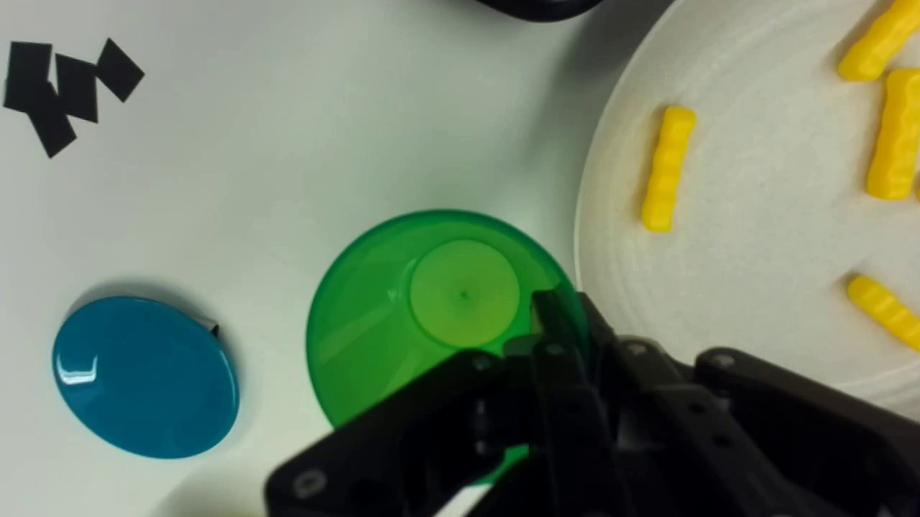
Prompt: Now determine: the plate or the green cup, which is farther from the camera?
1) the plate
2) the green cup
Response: 1)

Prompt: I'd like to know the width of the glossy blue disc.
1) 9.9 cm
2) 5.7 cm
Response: 1)

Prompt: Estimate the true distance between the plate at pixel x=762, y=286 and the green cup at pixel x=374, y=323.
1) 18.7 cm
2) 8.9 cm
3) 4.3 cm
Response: 1)

